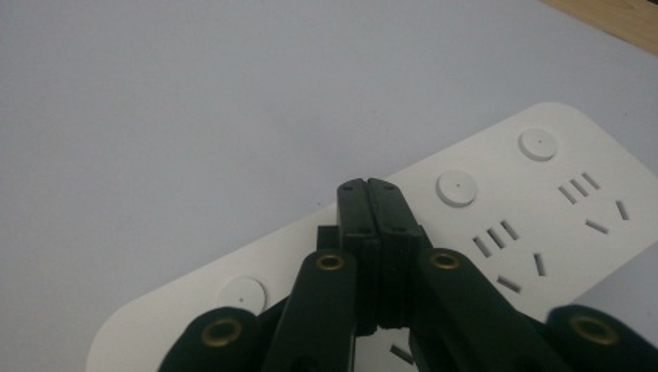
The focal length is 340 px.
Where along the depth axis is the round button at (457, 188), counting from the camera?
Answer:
around 0.123 meters
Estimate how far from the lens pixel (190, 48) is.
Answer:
around 0.201 meters
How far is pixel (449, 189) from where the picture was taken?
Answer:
around 0.123 meters
